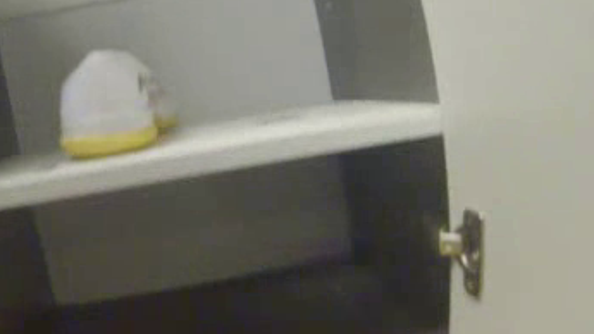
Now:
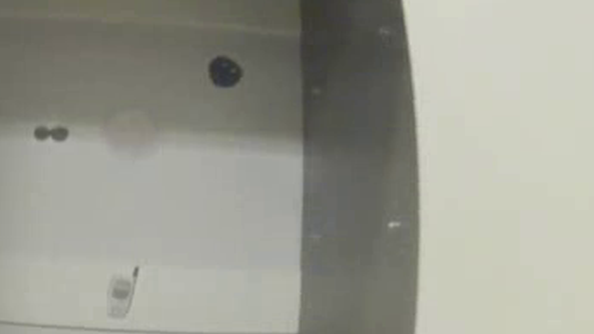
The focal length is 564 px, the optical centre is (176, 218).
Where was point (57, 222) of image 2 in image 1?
out of view
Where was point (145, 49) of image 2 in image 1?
out of view
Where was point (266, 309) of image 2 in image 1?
out of view
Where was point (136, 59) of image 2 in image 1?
out of view
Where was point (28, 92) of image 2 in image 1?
out of view
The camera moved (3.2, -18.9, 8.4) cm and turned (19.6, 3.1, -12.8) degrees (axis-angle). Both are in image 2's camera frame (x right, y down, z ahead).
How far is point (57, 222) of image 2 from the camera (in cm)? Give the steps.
Same point in image 1: out of view, so can't triangulate
Depth ≈ 54.2 cm
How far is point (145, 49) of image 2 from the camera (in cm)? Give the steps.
Same point in image 1: out of view, so can't triangulate
Depth ≈ 58.1 cm
